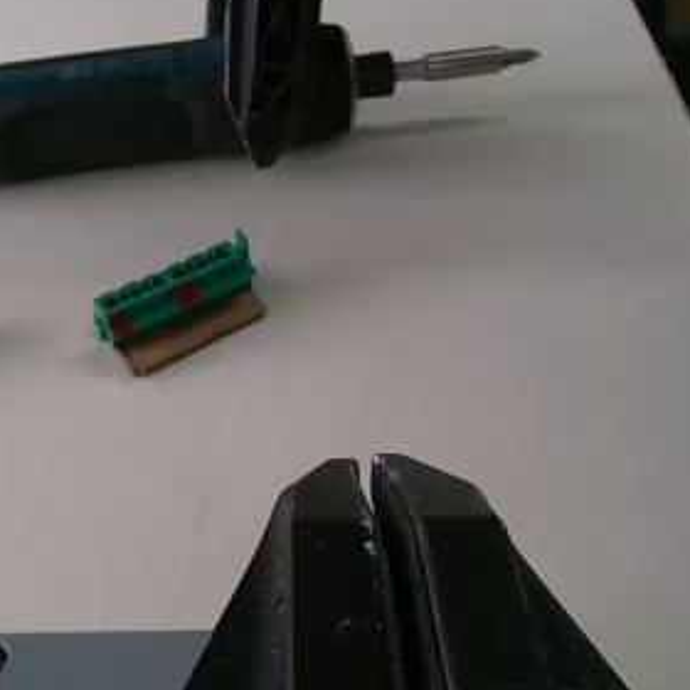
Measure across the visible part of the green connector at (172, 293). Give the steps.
Actual span ~ 4.7 cm
Edges: (97, 328), (249, 258)
Span in pixels = sqrt((249 - 97)**2 + (328 - 258)**2) = 167 px
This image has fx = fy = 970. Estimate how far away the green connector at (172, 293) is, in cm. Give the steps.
Distance from the camera = focal length * actual span / span in pixels = 970 * 4.7 / 167 = 27.3 cm
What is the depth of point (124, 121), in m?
0.31
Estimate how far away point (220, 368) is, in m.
0.27
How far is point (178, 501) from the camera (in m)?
0.24
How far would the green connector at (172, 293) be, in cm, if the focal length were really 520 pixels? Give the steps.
Distance from the camera = focal length * actual span / span in pixels = 520 * 4.7 / 167 = 14.6 cm
